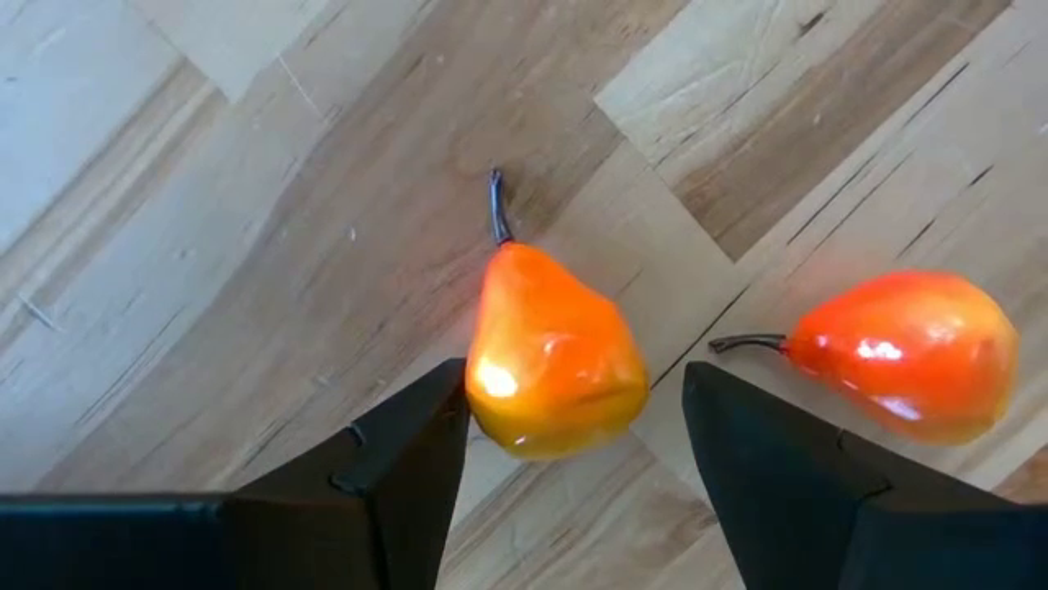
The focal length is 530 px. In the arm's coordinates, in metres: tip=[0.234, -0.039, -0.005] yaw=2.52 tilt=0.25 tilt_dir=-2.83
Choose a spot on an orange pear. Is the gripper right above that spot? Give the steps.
Orange pear: at (549, 354)
Where the gripper would land: (576, 391)
Offset right in the picture ≈ -0.010 m
Offset up in the picture ≈ 0.015 m
Picture right, in the arm's axes = (cos(yaw), sin(yaw)) = (cos(2.52), sin(2.52)) = (-0.813, 0.582)
Picture up, in the arm's axes = (-sin(yaw), cos(yaw)) = (-0.582, -0.813)
Move = offset right × picture right + offset up × picture up = -0.010 × (-0.813, 0.582) + 0.015 × (-0.582, -0.813) = (-0.001, -0.018) m
Target = tip + move = (0.234, -0.039) + (-0.001, -0.018) = (0.233, -0.057) m
Length of the move = √((-0.001)² + (-0.018)²) = 0.018 m
Lined up (within 0.02 m)? 0.018 < 0.02, so yes
